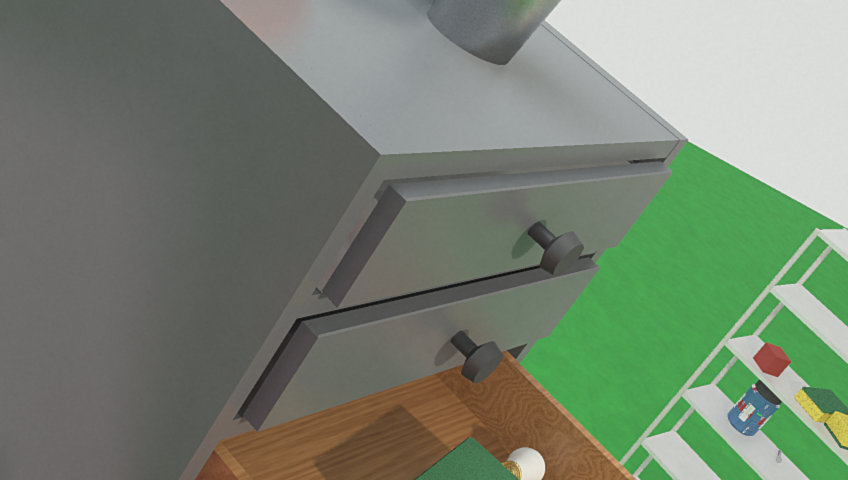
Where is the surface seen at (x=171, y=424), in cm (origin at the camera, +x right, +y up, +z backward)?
(-12.7, -9.3, -60.5)

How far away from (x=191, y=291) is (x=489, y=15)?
0.239m

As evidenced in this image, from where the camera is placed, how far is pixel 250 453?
2.369 ft

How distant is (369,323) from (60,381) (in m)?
0.176

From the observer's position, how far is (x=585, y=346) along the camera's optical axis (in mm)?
3411

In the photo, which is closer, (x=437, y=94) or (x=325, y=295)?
(x=325, y=295)

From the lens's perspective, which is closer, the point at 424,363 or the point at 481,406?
the point at 424,363

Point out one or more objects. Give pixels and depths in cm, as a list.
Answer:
- bulb [526,464]: 82.9 cm

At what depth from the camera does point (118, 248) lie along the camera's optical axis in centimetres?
61.5

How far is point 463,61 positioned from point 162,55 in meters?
0.181

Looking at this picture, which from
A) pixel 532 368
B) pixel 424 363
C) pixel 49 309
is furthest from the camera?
pixel 532 368

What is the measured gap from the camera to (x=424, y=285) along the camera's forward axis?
62.6 cm

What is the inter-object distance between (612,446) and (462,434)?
7.393 ft

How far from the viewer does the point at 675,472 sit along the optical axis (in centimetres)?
273.4

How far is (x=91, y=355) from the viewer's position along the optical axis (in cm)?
63.4

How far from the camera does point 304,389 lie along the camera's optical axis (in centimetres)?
60.9

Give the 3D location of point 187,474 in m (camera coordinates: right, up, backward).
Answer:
(-0.120, -0.119, -0.609)

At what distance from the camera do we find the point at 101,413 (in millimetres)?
634
